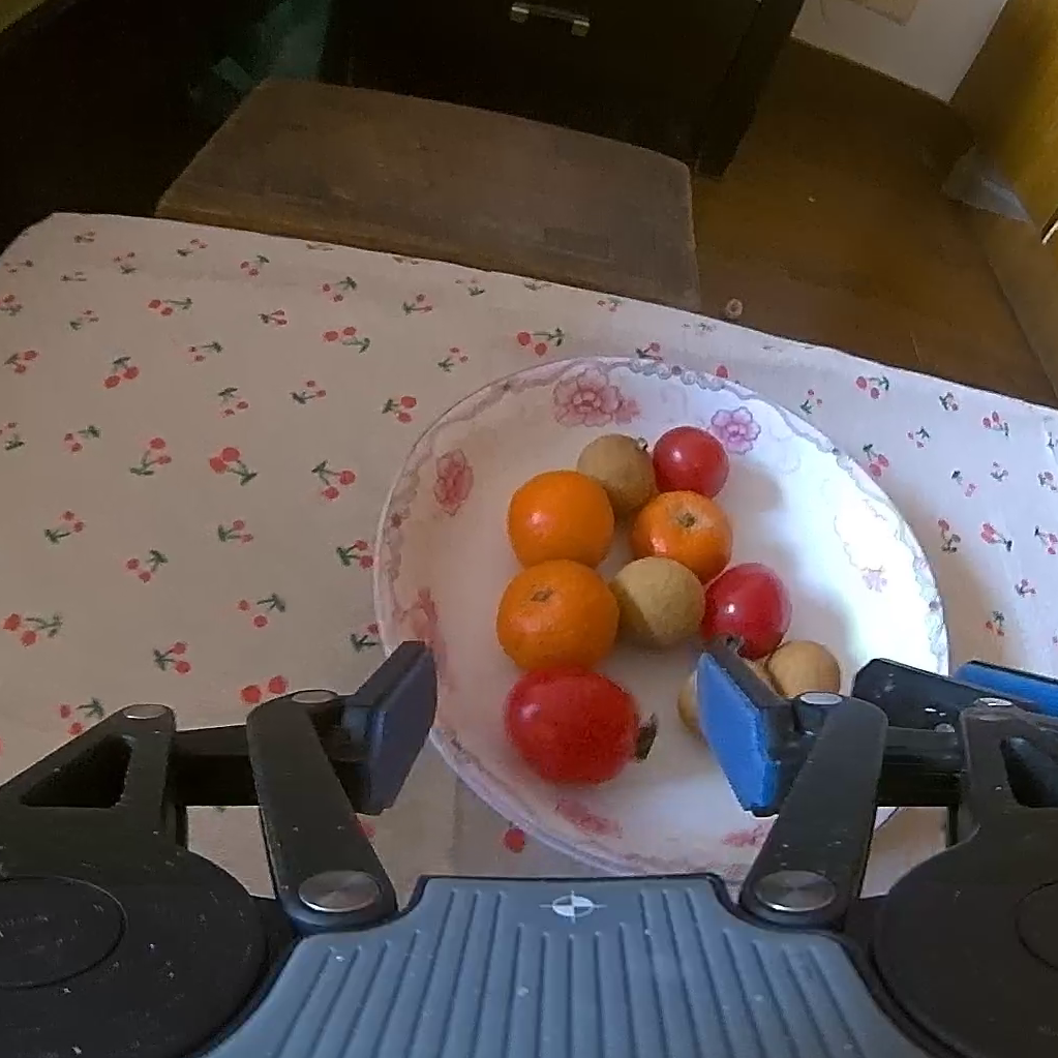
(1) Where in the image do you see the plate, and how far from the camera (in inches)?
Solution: column 875, row 531, 10.5 inches
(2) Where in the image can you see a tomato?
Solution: column 572, row 724
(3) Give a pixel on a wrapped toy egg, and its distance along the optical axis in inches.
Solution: Not in frame.
